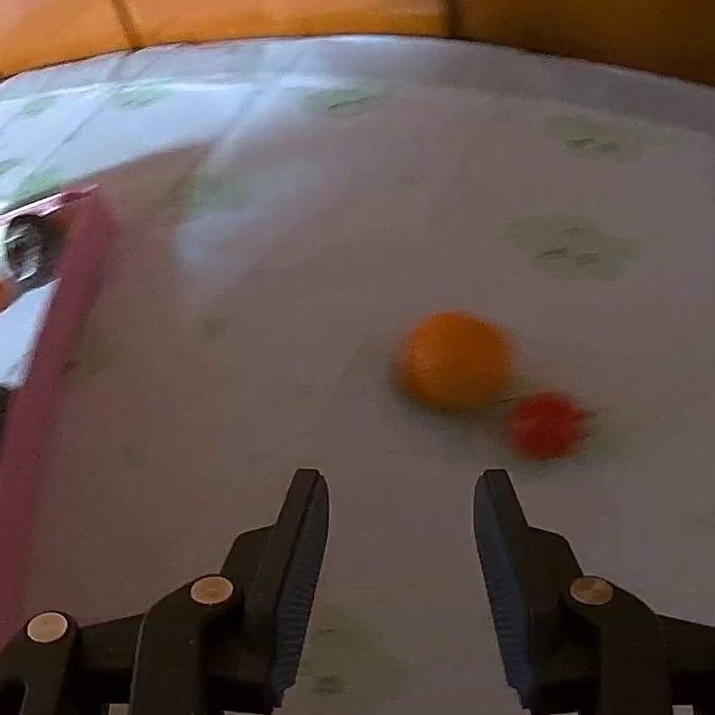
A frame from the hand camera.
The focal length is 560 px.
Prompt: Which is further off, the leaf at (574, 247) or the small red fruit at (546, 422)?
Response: leaf

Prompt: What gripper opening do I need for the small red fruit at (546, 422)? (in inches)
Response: 1.2

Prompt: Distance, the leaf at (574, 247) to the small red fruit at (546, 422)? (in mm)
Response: 107

